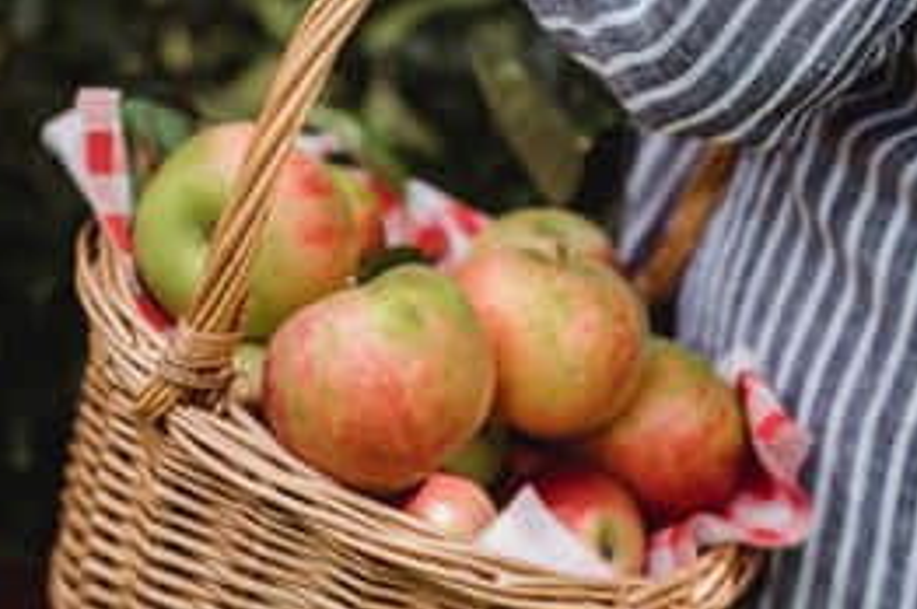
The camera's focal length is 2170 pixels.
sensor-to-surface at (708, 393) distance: 83.1 cm
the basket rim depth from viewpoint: 73.2 cm
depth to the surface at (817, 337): 82.9 cm
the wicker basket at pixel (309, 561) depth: 75.0 cm
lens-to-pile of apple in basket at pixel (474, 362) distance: 77.7 cm
